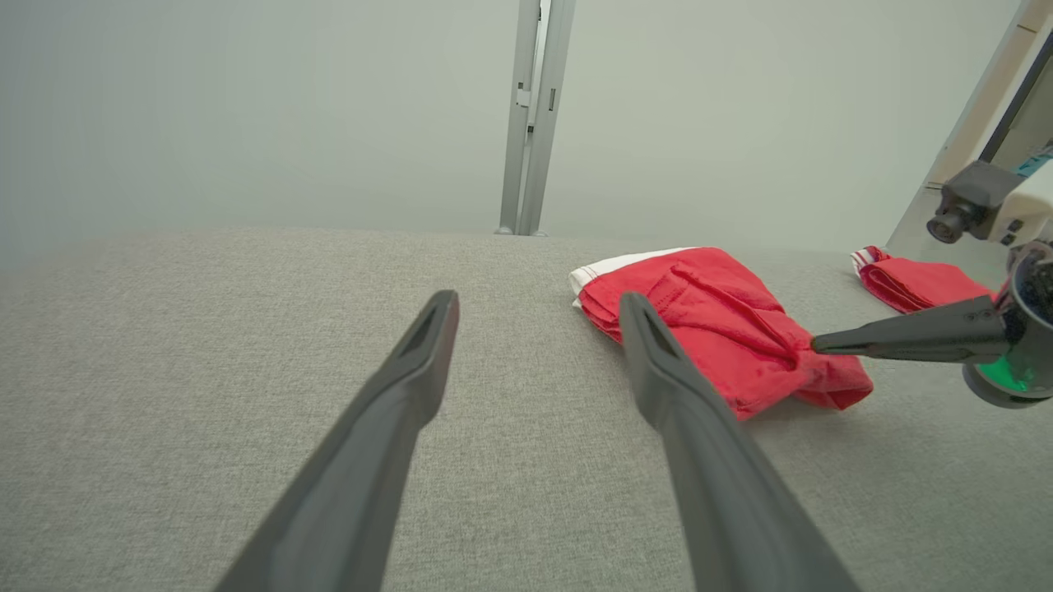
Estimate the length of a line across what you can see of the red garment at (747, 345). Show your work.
Physical size ≈ 18.1 cm
Endpoints: (624, 267), (845, 407)
Size in pixels = √((845 − 624)² + (407 − 267)²) = 262 px
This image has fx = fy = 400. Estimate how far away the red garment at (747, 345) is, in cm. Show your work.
Distance from the camera = focal length × physical size / size in pixels = 400 × 18.1 / 262 = 27.6 cm
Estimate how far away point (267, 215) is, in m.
0.713
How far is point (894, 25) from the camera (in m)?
0.715
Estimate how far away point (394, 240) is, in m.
0.431
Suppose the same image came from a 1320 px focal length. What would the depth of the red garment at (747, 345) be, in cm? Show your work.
Distance from the camera = focal length × physical size / size in pixels = 1320 × 18.1 / 262 = 91.2 cm
